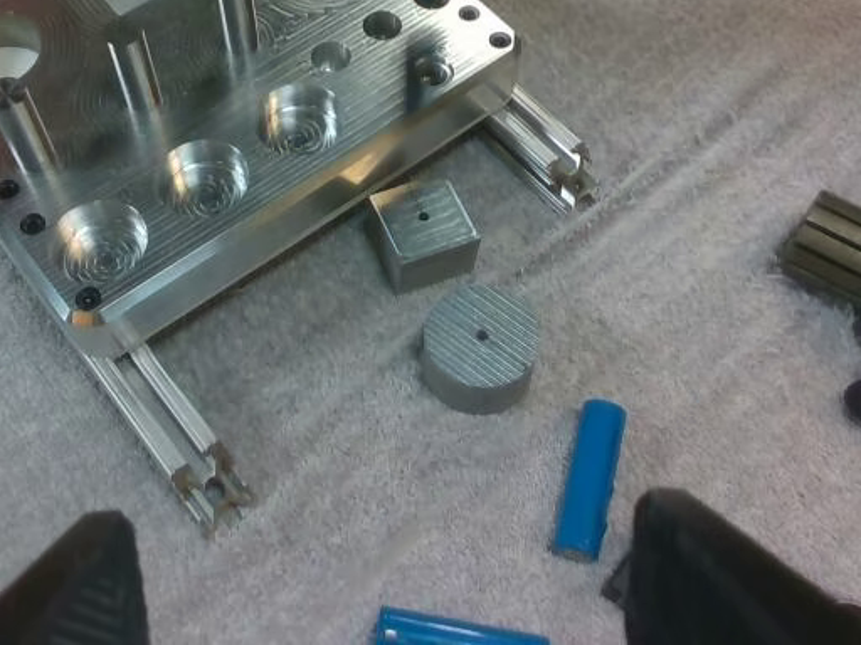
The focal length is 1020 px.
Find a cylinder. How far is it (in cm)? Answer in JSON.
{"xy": [601, 427], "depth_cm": 42.4}
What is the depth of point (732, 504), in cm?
42.1
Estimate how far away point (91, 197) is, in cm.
43.5
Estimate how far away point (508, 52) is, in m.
0.474
